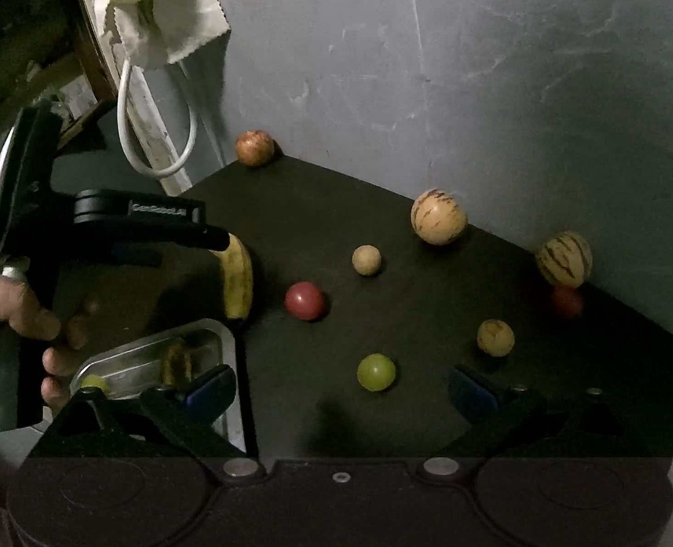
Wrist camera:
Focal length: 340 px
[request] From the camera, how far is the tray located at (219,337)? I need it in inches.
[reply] 11.0 inches
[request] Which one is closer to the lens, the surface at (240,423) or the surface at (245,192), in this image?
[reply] the surface at (240,423)
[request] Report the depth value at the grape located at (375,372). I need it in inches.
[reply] 8.8 inches
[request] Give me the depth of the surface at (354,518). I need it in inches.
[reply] 1.7 inches
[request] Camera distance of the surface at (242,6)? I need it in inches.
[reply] 14.3 inches
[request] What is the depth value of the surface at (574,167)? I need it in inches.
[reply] 8.4 inches
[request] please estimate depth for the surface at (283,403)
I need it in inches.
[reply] 9.5 inches
